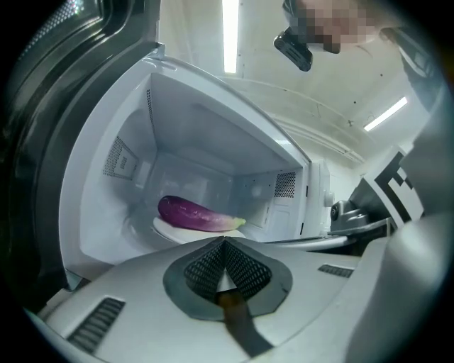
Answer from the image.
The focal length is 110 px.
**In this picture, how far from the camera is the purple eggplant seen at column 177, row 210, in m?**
0.15 m

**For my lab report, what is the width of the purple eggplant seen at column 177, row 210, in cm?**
4 cm

